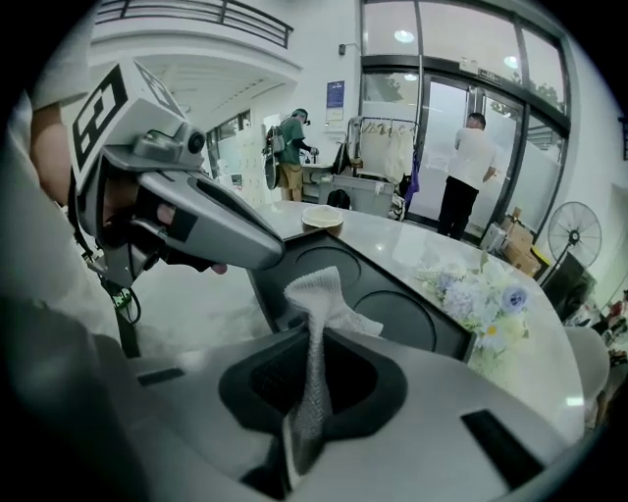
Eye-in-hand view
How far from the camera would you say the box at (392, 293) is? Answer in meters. ~0.151 meters
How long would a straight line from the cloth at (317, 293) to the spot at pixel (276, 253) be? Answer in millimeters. ~47 millimeters
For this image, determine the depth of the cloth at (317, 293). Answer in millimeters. ~120 millimeters
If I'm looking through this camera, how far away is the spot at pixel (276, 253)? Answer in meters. ~0.105 meters
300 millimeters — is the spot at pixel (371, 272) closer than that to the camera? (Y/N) Y
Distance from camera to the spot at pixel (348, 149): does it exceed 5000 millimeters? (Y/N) N
